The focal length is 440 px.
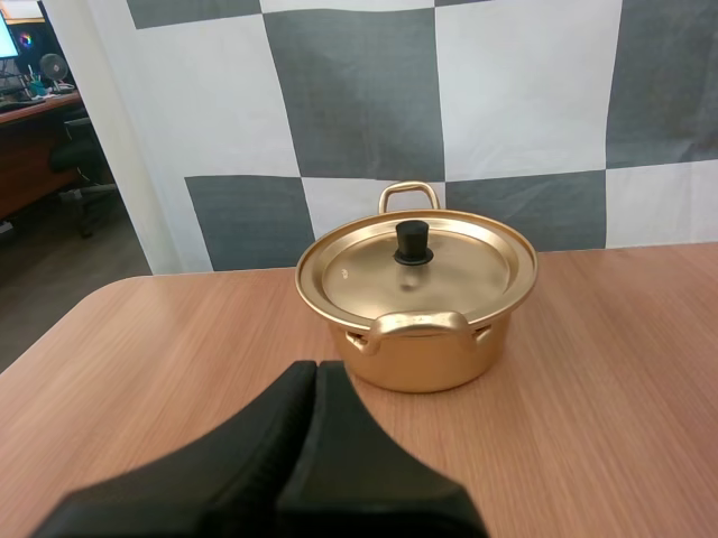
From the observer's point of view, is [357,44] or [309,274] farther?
[357,44]

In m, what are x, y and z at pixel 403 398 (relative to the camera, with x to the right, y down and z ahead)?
(0.025, 0.088, 0.294)

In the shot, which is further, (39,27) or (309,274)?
(39,27)

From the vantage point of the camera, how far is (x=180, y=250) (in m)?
0.576

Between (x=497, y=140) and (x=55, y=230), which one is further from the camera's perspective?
(x=55, y=230)

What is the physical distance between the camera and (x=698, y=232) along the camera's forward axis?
434 mm

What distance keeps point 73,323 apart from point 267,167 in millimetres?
251

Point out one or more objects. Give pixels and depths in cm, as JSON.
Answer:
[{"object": "small black knob", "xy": [412, 242], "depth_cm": 29.7}]

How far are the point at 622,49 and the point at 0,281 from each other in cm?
289.3

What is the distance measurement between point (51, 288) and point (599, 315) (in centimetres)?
252.5

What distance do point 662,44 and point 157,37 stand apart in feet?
1.596

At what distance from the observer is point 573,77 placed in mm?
403

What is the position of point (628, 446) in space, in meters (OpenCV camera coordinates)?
(0.150, 0.102, 0.247)

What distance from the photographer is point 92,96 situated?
1.585 feet

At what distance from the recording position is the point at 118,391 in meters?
0.333

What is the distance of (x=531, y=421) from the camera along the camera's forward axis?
267 mm

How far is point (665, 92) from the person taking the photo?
15.66 inches

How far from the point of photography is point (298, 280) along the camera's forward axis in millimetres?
296
